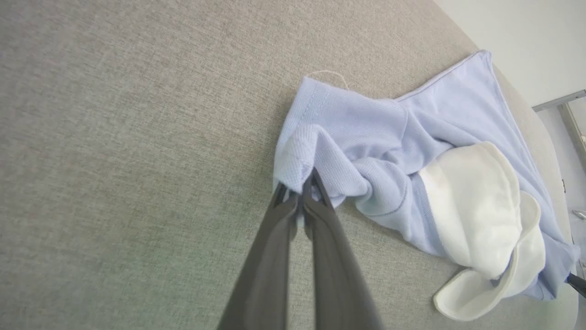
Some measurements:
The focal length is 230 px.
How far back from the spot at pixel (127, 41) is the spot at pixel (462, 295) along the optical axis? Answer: 0.095m
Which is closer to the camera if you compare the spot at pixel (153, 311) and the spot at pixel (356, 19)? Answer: the spot at pixel (153, 311)
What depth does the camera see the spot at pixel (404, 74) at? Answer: 0.226m
